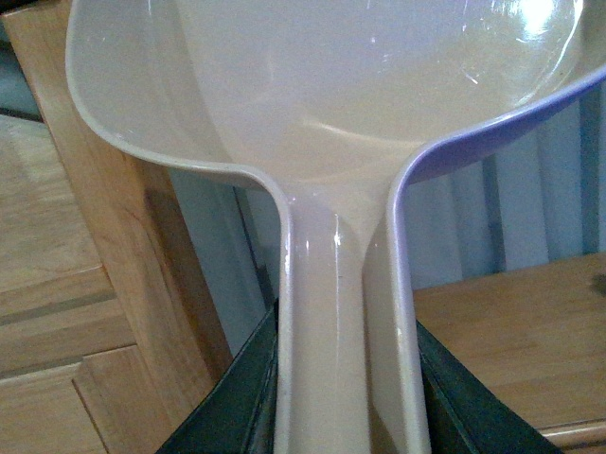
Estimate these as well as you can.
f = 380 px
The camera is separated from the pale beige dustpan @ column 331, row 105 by 7 inches.
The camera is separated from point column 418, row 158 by 3 inches.
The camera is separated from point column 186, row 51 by 8 inches.
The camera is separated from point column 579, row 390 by 18 inches.
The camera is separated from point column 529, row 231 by 29 inches.
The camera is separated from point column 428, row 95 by 7 inches.
